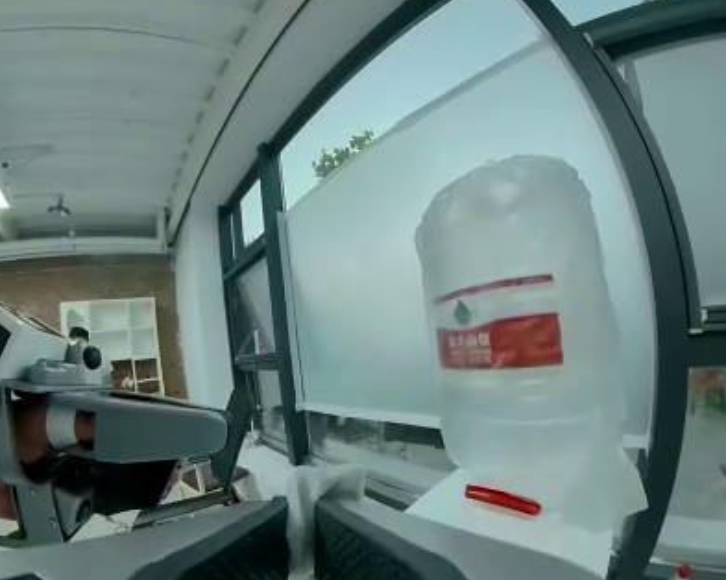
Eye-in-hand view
Q: Depth to the surface at (388, 425), please.
[A] 0.67 m [B] 1.27 m [C] 0.35 m
A: [B]
Q: Compared with the surface at (279, 220), is the white crumpled scrap at pixel (311, 484) closer to the camera?
[A] Yes [B] No
A: [A]
Q: Tell me the distance between the surface at (388, 425) and the surface at (218, 518).
[A] 4.00 m [B] 2.33 m [C] 1.35 m [D] 6.88 m
A: [C]
